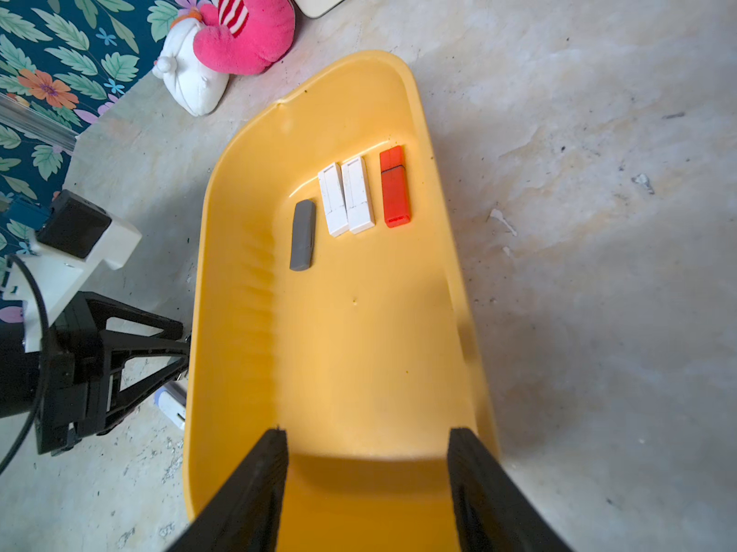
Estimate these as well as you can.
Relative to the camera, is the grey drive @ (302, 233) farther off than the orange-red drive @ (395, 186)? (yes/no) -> Yes.
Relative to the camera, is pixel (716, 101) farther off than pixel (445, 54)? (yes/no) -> No.
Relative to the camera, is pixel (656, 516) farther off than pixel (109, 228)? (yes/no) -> No.
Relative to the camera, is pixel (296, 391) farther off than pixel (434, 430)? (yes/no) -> Yes.
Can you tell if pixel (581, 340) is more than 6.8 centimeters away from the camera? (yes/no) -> Yes.
